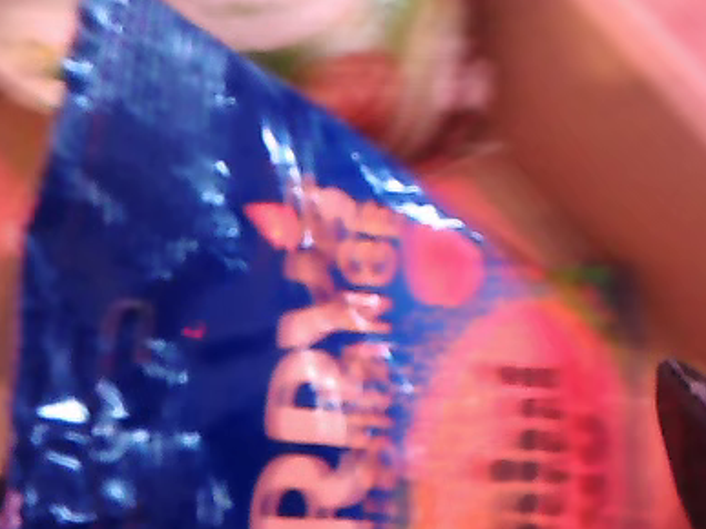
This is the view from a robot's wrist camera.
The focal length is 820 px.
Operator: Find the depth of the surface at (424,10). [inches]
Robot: ~6.4 inches
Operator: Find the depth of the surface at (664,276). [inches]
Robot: ~8.6 inches
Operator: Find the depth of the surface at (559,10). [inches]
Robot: ~7.1 inches
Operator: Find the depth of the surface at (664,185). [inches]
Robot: ~7.7 inches
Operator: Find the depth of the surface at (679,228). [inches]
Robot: ~7.9 inches
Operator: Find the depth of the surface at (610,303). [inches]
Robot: ~8.8 inches
